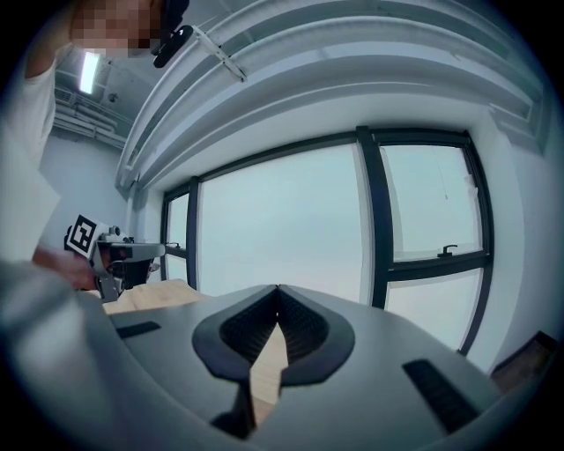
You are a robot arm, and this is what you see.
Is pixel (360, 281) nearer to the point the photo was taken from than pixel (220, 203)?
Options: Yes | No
Yes
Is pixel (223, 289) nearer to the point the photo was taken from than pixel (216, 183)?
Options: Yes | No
Yes
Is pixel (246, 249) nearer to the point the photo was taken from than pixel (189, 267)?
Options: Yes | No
Yes
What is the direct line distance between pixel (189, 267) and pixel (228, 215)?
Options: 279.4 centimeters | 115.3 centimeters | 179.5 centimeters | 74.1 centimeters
74.1 centimeters
